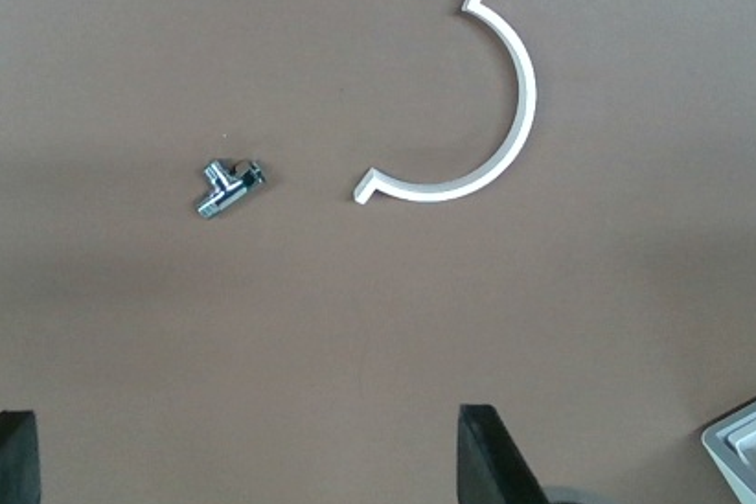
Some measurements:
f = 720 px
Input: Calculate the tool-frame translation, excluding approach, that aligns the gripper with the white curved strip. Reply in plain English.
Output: Adjust 7.0 centimetres right and 0.6 centimetres up.
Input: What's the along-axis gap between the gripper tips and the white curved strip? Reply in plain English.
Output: Close to 39.5 centimetres.
